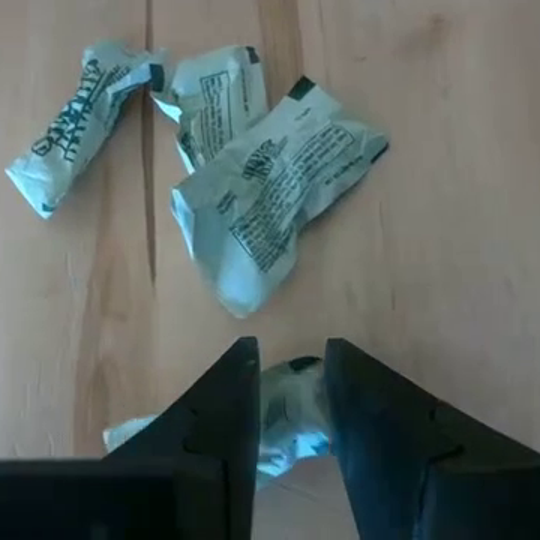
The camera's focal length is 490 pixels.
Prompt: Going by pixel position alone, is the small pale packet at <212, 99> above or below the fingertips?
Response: above

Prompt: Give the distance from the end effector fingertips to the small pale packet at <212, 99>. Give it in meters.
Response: 0.07 m

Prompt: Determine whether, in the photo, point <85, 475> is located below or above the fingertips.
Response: below

